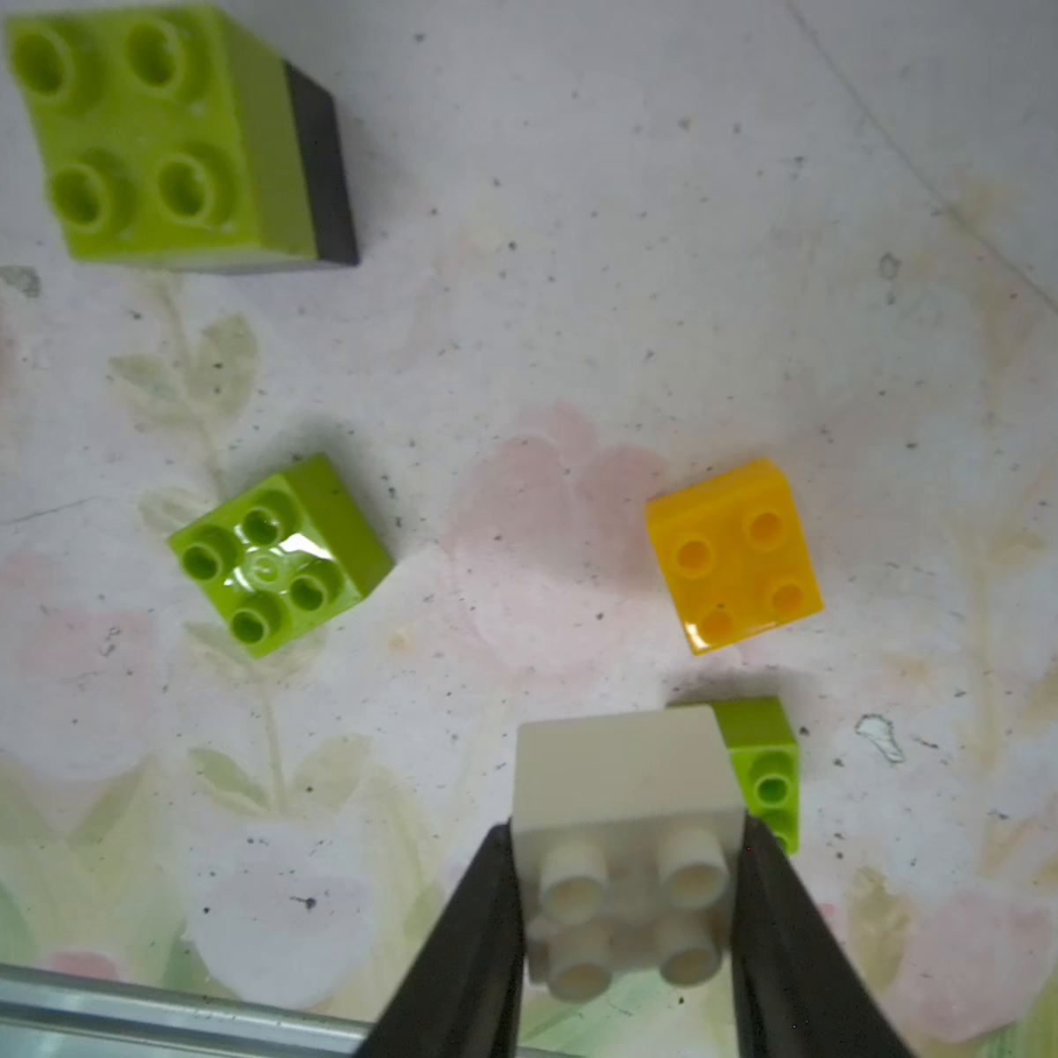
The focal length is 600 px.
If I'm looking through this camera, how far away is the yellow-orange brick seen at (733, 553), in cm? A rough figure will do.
13 cm.
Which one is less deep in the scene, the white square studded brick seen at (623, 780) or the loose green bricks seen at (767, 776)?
The white square studded brick.
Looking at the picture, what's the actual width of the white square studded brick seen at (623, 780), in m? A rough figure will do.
0.03 m.
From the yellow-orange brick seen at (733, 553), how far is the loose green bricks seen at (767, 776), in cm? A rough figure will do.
5 cm.
